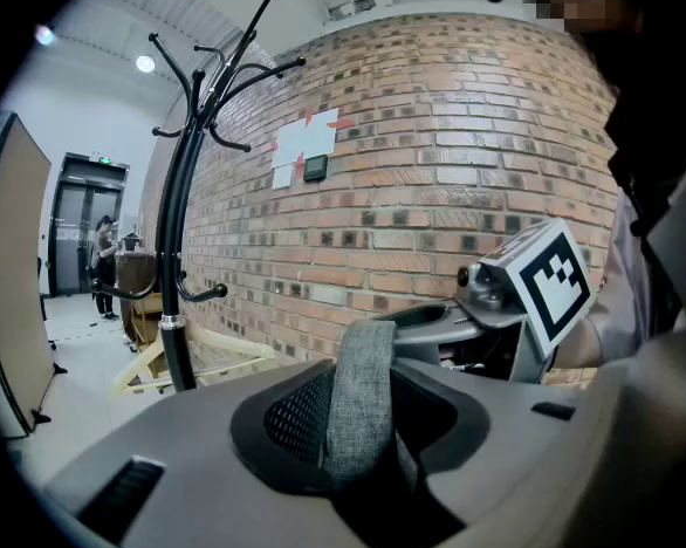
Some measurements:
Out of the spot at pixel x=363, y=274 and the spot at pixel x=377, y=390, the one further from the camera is the spot at pixel x=363, y=274.
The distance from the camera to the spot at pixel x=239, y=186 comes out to 29.3 inches.
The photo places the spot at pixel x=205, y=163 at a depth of 37.1 inches.
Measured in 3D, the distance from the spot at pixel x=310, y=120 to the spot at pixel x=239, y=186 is 17.8 inches.
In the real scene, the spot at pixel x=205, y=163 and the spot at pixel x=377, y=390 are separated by 60.5 inches, point to point.
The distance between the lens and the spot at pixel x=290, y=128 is 23.7 inches.
